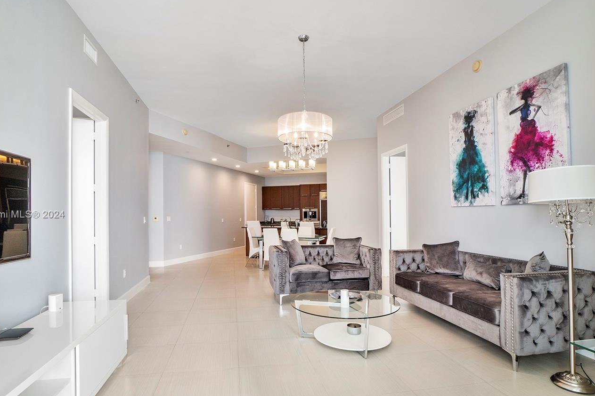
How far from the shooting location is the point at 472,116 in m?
4.07

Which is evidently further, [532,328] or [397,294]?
[397,294]

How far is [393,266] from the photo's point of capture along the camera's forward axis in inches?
173

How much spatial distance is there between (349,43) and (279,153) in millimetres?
5543

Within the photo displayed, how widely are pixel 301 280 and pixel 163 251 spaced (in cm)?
469

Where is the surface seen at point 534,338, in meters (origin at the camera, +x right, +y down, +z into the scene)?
(1.79, 1.07, 2.52)

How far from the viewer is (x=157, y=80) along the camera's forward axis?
4768 mm

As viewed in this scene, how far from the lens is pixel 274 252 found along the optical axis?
14.8 ft

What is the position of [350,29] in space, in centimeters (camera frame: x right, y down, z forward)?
(54, -170, 353)

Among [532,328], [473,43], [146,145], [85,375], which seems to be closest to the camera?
[85,375]

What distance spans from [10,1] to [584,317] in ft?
15.1

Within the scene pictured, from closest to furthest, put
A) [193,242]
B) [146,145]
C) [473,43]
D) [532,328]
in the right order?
1. [532,328]
2. [473,43]
3. [146,145]
4. [193,242]

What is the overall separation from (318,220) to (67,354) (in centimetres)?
1002

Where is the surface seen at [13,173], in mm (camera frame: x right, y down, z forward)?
(-1794, -151, 2100)

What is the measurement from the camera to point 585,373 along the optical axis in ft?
8.19

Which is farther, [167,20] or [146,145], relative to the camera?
[146,145]

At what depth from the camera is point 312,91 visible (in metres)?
5.24

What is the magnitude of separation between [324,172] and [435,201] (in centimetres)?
680

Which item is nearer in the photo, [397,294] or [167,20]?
[167,20]

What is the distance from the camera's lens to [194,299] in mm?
4723

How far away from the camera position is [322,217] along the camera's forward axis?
37.2ft

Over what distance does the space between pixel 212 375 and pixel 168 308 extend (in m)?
2.06

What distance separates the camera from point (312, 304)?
317 centimetres
